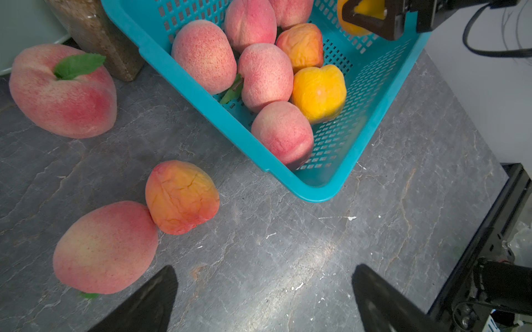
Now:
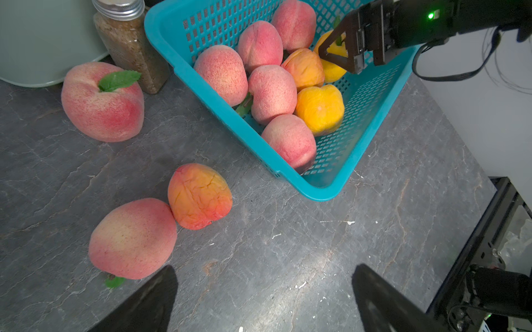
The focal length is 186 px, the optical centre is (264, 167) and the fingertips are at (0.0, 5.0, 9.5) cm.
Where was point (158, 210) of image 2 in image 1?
[133, 216]
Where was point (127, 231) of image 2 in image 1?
[93, 243]
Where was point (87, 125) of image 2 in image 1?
[44, 120]
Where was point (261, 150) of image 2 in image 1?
[247, 146]
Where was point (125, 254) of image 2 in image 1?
[93, 269]
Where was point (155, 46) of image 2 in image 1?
[115, 22]
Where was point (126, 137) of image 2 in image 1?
[97, 132]
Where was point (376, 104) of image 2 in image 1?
[382, 86]
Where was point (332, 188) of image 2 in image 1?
[329, 187]
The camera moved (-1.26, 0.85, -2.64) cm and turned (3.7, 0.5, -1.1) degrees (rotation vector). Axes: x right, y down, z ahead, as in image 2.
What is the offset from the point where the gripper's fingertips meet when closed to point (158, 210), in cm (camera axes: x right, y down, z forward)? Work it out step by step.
In image 1: (133, 216)
Lens distortion: small
With the camera's turn undone = (133, 216) rotated by (-3.7, -0.5, 1.1) degrees = (127, 227)
Disparity in x = 127 - 158 = -31 px
Pixels from centre = 127 - 264 = -137 px
Depth = (focal length * move right - pixels from centre * move ahead) / disparity = (186 * (-1.26) - (-137) * (-2.64)) / (-31) = (-234.36 - 361.68) / (-31) = -596.04 / (-31) = 19.2 cm
Right of the camera ~ -10.9 cm
Down from the camera ~ 4.1 cm
From the fingertips = (right, down, depth) - fingertips = (-10.9, 4.1, 19.2) - (0.0, 5.0, 9.5) = (-10.9, -0.9, 9.7) cm
Between the fingers? no
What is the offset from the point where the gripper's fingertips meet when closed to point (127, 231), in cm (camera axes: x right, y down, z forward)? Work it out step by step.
In image 1: (93, 243)
Lens distortion: small
With the camera's turn undone = (93, 243) rotated by (-3.7, -0.5, 1.1) degrees = (83, 255)
Disparity in x = 83 - 127 = -44 px
Pixels from centre = 83 - 264 = -181 px
Depth = (focal length * move right - pixels from centre * move ahead) / disparity = (186 * (-1.26) - (-181) * (-2.64)) / (-44) = (-234.36 - 477.84) / (-44) = -712.2 / (-44) = 16.2 cm
Right of the camera ~ -12.0 cm
Down from the camera ~ 5.2 cm
From the fingertips = (right, down, depth) - fingertips = (-12.0, 5.2, 16.2) - (0.0, 5.0, 9.5) = (-12.0, 0.2, 6.7) cm
Between the fingers? no
